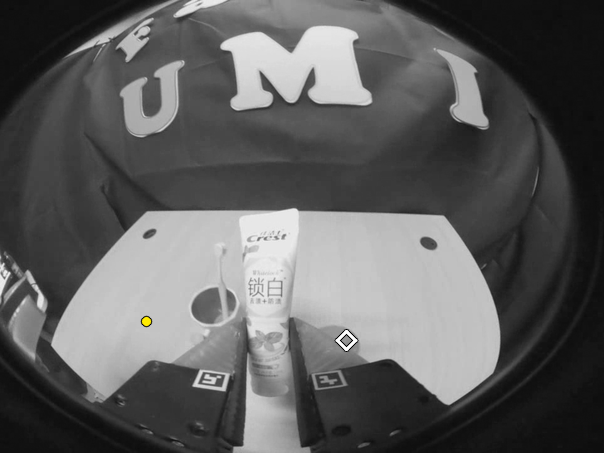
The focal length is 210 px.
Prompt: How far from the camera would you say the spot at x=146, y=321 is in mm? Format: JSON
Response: {"value_mm": 271}

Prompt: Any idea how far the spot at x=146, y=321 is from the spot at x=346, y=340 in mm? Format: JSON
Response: {"value_mm": 387}

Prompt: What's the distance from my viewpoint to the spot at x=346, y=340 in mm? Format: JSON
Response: {"value_mm": 274}

